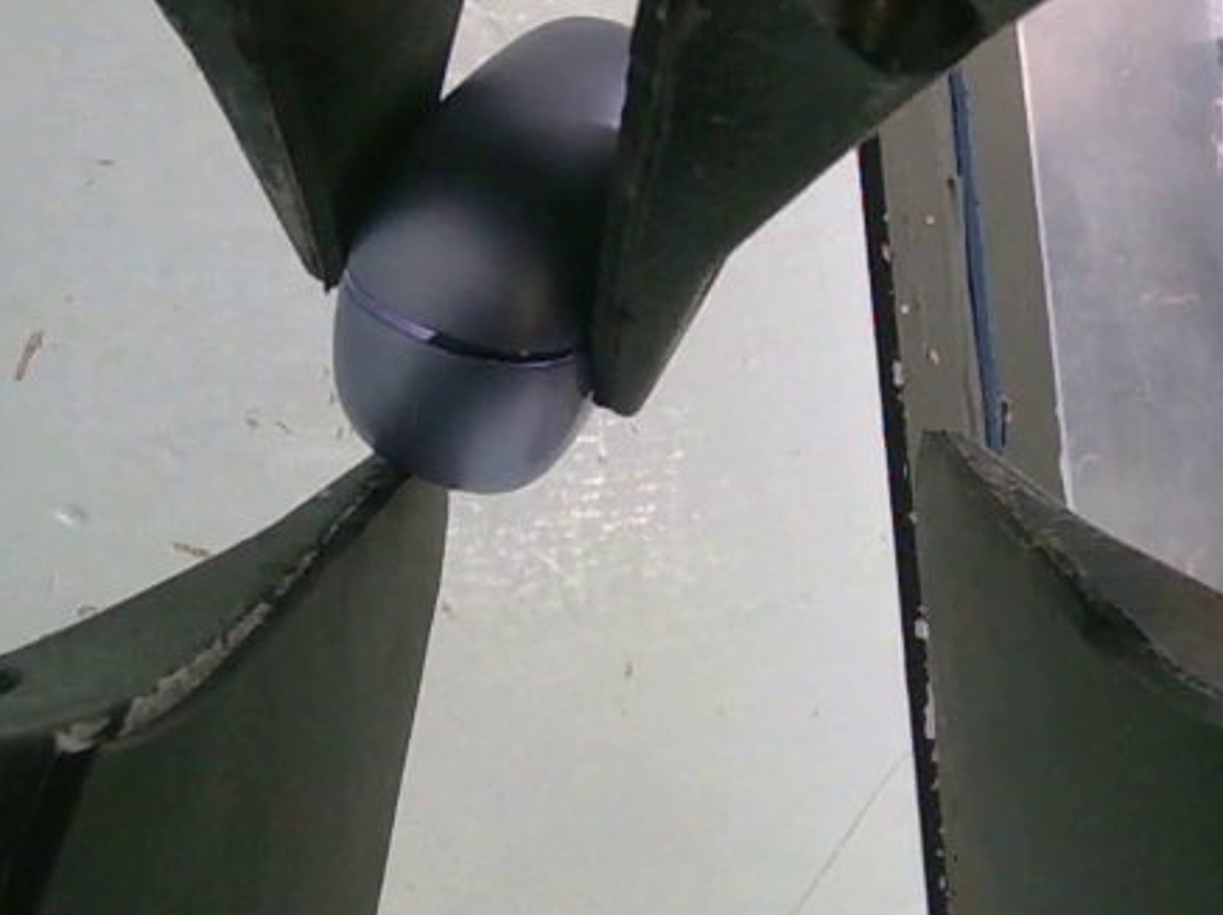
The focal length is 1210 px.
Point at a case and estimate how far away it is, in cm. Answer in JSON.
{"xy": [468, 314], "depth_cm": 10.9}
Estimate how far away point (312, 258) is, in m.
0.114
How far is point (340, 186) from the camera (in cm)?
10.6
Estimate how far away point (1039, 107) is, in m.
0.481
